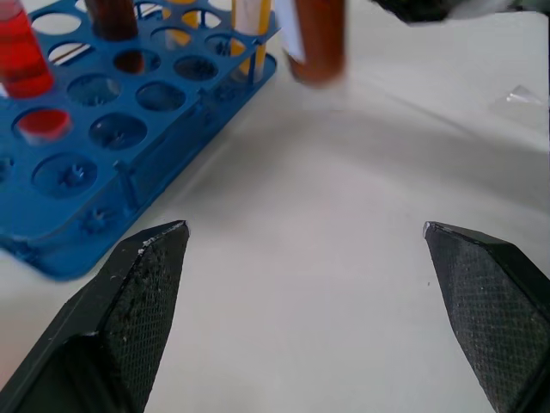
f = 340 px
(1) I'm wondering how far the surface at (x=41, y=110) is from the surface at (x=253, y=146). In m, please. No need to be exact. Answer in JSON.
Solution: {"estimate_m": 0.13}
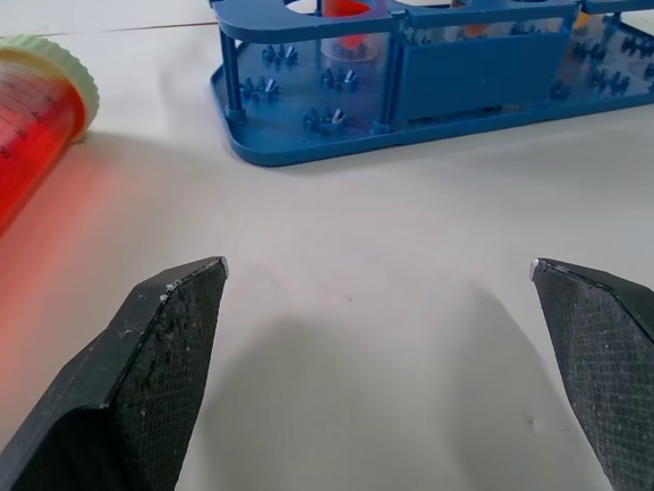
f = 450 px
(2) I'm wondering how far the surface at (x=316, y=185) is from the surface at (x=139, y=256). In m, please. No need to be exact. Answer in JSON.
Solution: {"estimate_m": 0.06}
